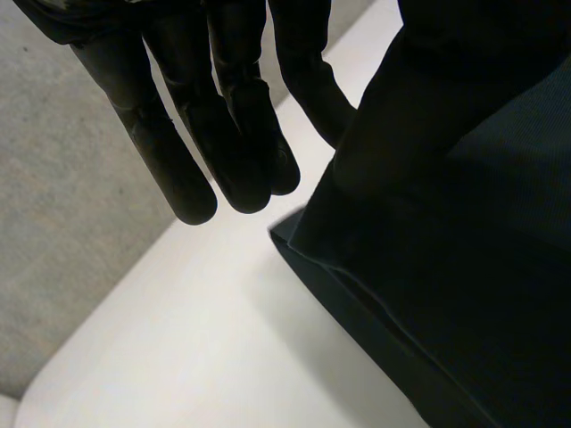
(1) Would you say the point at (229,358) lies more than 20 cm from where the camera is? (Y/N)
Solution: Y.
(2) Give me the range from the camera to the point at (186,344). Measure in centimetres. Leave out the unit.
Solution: 34.6
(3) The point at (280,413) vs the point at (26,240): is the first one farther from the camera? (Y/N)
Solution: N.
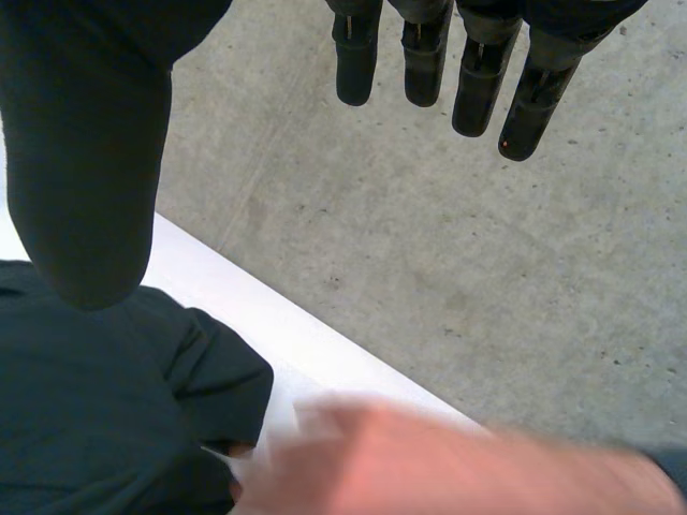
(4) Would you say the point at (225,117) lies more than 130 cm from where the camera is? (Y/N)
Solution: N.
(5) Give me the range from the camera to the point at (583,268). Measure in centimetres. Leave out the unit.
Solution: 62.7
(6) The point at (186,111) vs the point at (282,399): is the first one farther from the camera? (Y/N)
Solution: Y.
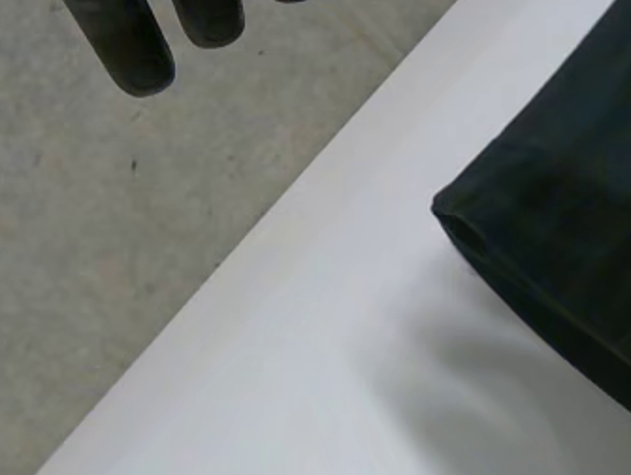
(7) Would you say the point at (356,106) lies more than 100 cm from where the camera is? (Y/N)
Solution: N.
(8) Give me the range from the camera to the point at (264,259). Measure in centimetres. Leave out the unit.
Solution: 52.4
